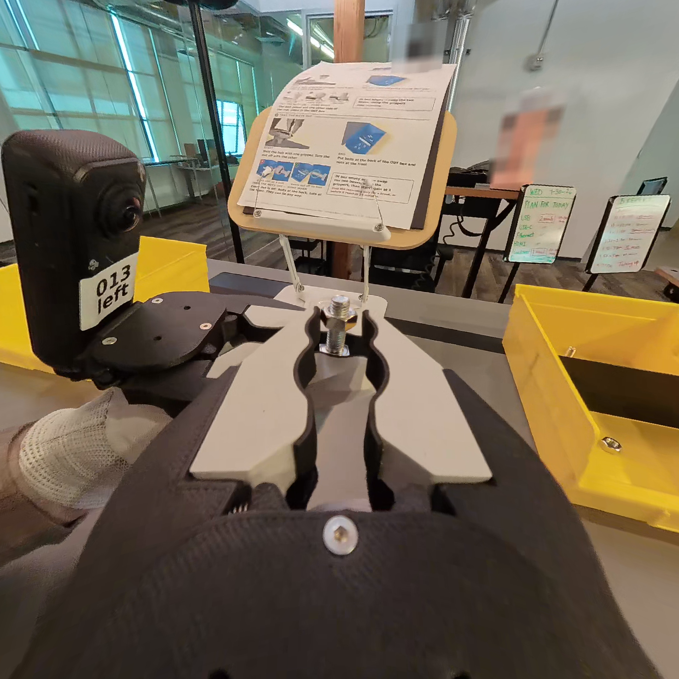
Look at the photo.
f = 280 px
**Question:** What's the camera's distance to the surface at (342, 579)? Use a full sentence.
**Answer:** Measured from the camera, the surface at (342, 579) is 4.4 centimetres away.

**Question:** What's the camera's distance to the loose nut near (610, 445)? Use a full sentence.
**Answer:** Measured from the camera, the loose nut near (610, 445) is 31.7 centimetres away.

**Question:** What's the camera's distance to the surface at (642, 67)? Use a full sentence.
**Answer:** Measured from the camera, the surface at (642, 67) is 292.0 centimetres away.

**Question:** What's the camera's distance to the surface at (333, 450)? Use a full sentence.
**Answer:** Measured from the camera, the surface at (333, 450) is 31.2 centimetres away.

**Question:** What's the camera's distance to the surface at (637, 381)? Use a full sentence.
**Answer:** Measured from the camera, the surface at (637, 381) is 32.3 centimetres away.

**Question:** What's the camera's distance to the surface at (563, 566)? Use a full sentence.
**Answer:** Measured from the camera, the surface at (563, 566) is 5.0 centimetres away.

